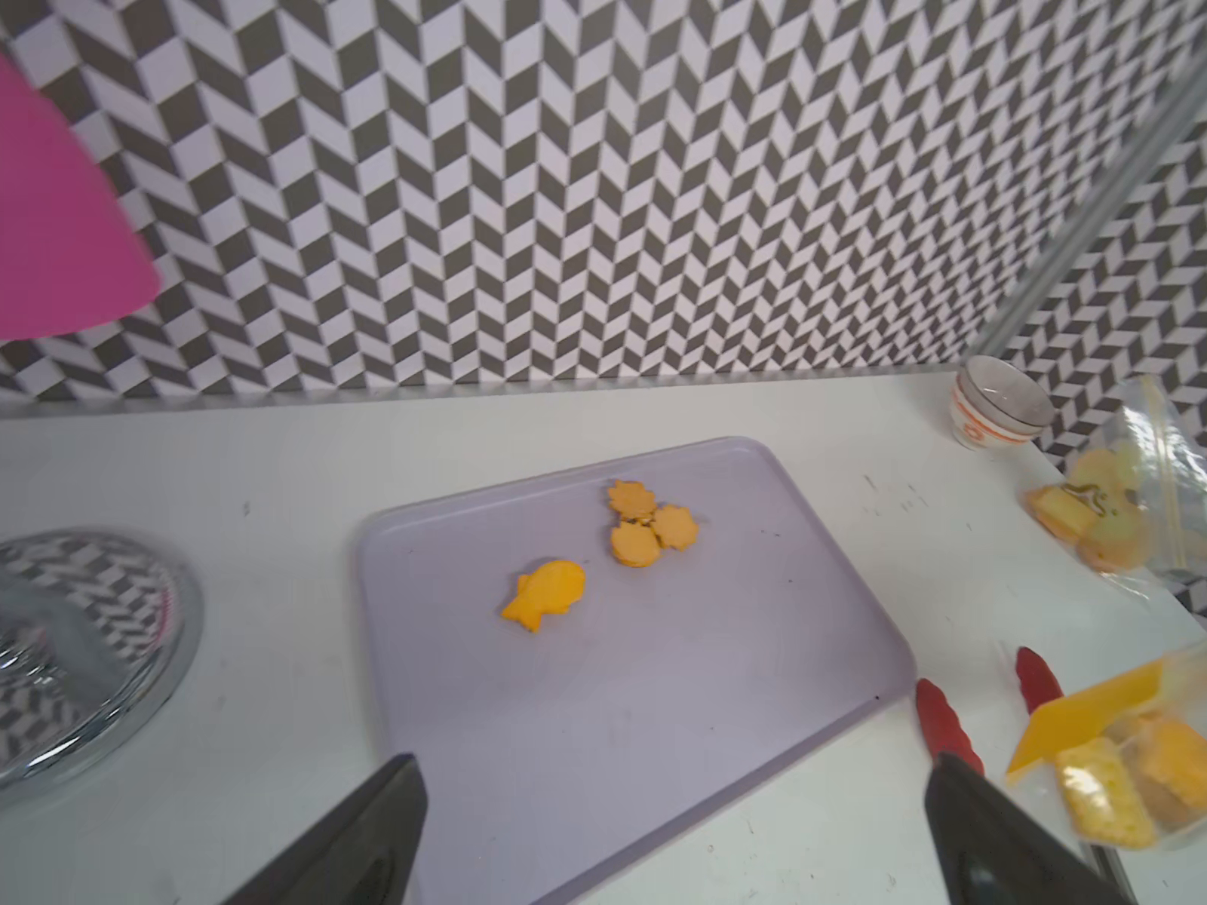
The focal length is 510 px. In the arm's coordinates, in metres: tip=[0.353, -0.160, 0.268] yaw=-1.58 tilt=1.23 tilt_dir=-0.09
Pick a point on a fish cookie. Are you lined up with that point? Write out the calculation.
Fish cookie: pixel (545, 596)
Spot straight below the gripper: (528, 903)
Offset right in the picture ≈ -0.011 m (measured parallel to the ground, though from here the point appears right of the landing spot)
Offset up in the picture ≈ 0.163 m
Picture right, in the arm's axes = (cos(yaw), sin(yaw)) = (cos(-1.58), sin(-1.58)) = (-0.009, -1.000)
Picture up, in the arm's axes = (-sin(yaw), cos(yaw)) = (1.000, -0.009)
Move = offset right × picture right + offset up × picture up = -0.011 × (-0.009, -1.000) + 0.163 × (1.000, -0.009) = (0.163, 0.010) m
Target = tip + move = (0.353, -0.160) + (0.163, 0.010) = (0.516, -0.150) m
Length of the move = √(0.163² + 0.010²) = 0.163 m
Lined up (within 0.02 m)? 0.163 ≥ 0.02, so no
